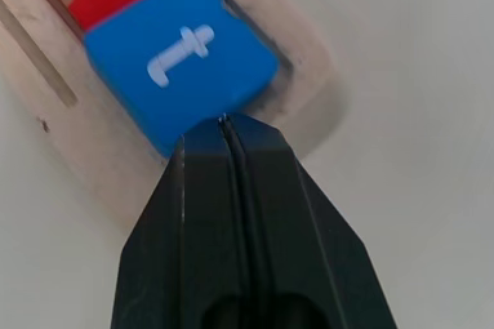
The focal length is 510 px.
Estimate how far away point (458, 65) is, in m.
0.121
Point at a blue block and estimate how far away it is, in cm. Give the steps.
Location: (183, 65)
Edge pixels: (121, 103), (233, 16)
Apparent size = √((233 - 121)² + (103 - 16)²) = 142 px
Real size ≈ 3.1 cm
Depth = focal length · real size / apparent size = 510 · 3.1 / 142 = 11.1 cm
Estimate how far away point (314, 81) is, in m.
0.116
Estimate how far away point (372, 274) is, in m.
0.063
